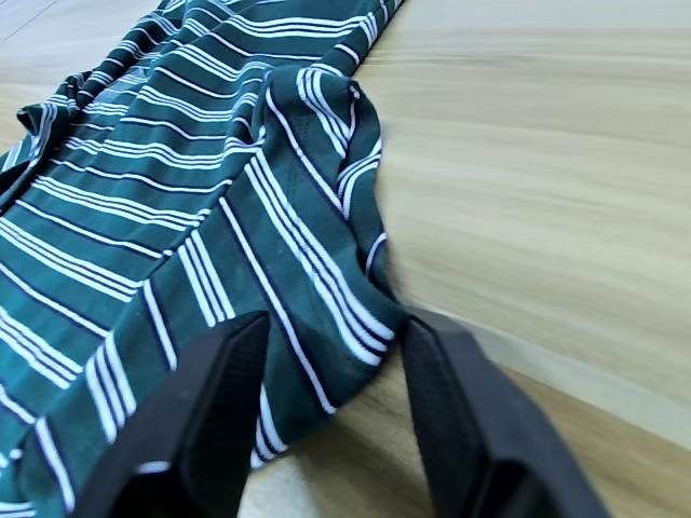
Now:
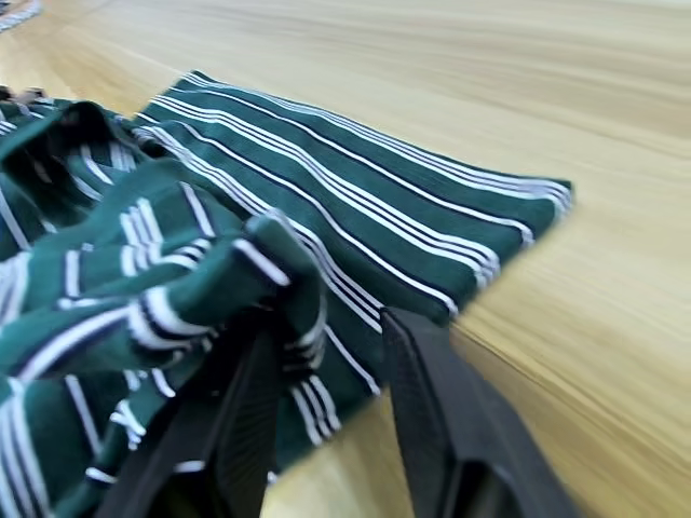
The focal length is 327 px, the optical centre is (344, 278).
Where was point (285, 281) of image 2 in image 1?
moved
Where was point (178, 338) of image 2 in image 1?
on the gripper
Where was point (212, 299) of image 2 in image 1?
on the gripper
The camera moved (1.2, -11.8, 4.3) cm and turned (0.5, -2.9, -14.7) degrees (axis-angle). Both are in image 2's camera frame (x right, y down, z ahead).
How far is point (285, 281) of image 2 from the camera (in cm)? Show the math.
In image 1: it moved, so can't triangulate
Estimated depth ≈ 7.6 cm
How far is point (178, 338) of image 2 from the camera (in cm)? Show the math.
In image 1: it moves with the camera, so can't triangulate
Estimated depth ≈ 6.9 cm
